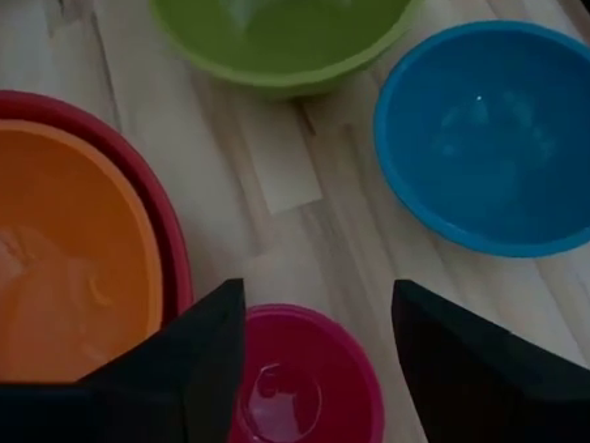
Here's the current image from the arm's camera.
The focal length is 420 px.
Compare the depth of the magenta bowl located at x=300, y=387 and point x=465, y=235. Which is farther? magenta bowl located at x=300, y=387
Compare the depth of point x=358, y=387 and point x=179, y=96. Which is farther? point x=179, y=96
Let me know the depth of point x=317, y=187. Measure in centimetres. 32.0
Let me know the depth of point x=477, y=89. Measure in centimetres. 30.1
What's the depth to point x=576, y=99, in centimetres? 27.3
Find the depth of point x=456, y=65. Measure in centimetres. 28.9
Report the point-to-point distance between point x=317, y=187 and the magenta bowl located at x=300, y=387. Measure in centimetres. 14.1
